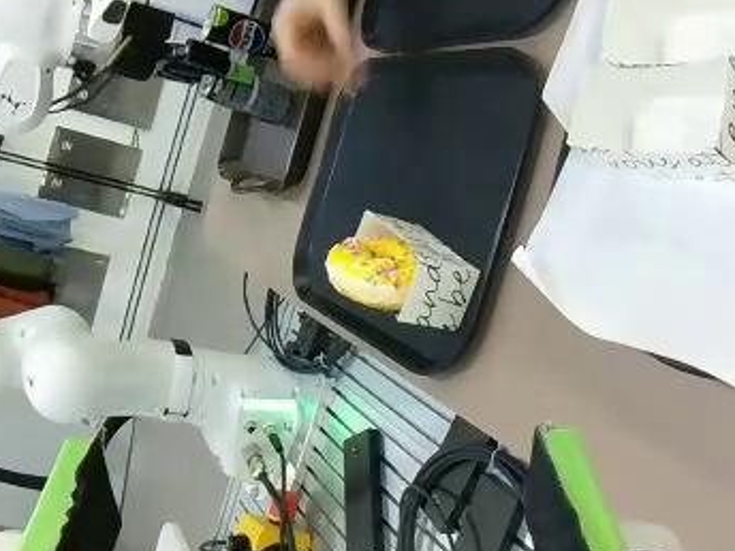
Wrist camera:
the spot at (509,541) z-depth:
68.8 cm
distance camera to the spot at (477,449):
74.6 cm
direct distance the spot at (186,293)–the spot at (71,344):
325.7 cm
depth at the spot at (71,344):
91.9 cm
spatial distance the spot at (439,396) to the spot at (276,201):
45.2 cm
the spot at (439,396) depth:
59.4 cm
